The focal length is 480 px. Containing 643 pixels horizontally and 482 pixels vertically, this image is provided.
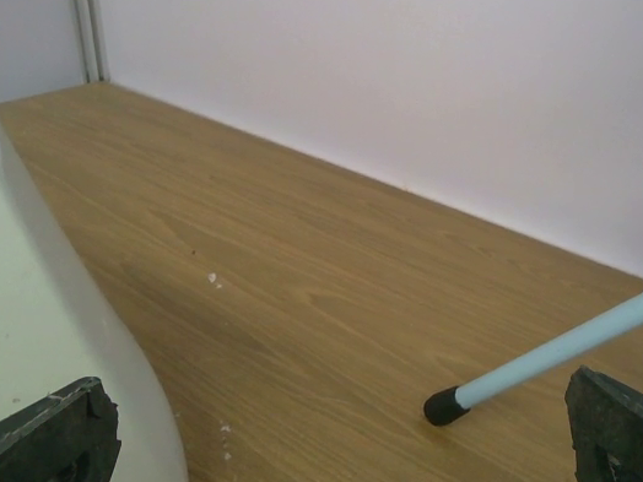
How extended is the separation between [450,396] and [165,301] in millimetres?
220

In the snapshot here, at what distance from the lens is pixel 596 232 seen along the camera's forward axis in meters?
0.496

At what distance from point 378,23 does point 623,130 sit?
27.3cm

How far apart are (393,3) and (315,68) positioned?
12.4 centimetres

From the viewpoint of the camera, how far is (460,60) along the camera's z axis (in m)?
0.493

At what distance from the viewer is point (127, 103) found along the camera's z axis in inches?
27.25

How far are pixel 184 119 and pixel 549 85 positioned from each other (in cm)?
46.0

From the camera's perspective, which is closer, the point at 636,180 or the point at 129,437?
the point at 129,437

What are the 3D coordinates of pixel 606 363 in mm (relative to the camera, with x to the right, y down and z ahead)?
(222, 95, 362)

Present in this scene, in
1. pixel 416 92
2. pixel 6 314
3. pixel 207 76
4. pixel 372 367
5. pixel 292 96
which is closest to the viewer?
pixel 6 314

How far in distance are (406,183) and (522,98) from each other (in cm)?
16.7

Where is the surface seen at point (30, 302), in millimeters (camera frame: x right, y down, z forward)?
(-89, 19, 149)

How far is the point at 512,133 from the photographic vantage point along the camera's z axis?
0.498 metres

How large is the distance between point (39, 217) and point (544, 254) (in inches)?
17.93

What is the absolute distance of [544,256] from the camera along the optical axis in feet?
1.568

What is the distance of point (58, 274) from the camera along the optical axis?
0.154m

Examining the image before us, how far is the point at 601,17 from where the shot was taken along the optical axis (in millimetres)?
413

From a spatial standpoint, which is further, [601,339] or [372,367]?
[372,367]

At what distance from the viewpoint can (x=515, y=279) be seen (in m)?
0.441

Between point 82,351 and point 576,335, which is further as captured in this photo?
point 576,335

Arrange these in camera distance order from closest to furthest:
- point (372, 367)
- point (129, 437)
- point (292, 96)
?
point (129, 437) → point (372, 367) → point (292, 96)

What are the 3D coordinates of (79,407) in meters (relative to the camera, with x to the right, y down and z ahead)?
(-0.043, 0.029, 0.086)

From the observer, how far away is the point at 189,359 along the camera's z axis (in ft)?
1.072
